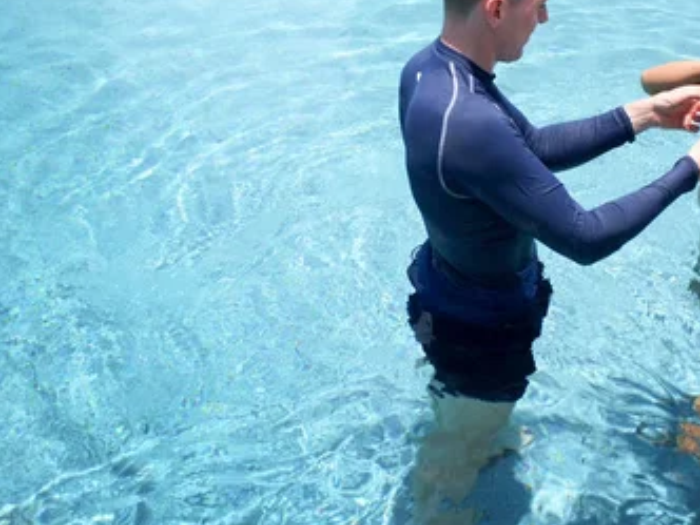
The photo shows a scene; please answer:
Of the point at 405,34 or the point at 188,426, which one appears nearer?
the point at 188,426

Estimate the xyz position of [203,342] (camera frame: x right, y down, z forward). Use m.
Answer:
(-0.61, 0.33, 4.40)

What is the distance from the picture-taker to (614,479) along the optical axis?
145 inches

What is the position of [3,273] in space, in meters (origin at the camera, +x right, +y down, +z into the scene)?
(-1.58, 0.05, 4.78)

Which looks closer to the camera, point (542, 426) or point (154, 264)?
point (542, 426)

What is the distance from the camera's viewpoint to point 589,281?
15.6 feet

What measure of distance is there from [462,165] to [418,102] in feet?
0.73

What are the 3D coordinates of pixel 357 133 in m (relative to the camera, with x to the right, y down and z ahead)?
(0.04, -0.71, 5.85)

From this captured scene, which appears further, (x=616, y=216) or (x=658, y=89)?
(x=658, y=89)

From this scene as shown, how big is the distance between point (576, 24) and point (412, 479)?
435 centimetres

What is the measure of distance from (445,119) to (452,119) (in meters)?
0.02

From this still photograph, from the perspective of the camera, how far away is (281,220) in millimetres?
5139

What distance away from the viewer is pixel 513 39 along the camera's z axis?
2831 mm

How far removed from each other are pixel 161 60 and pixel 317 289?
2646mm

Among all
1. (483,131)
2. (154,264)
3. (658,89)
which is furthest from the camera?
(154,264)

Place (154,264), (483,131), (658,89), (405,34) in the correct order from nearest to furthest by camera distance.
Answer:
(483,131), (658,89), (154,264), (405,34)

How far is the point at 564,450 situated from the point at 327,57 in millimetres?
3562

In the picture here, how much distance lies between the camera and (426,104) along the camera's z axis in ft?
9.01

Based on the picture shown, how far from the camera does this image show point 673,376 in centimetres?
412

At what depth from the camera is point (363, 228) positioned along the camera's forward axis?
5.08 metres

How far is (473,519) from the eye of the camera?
3495 millimetres

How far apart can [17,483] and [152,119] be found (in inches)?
109

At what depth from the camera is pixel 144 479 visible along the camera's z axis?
3730mm
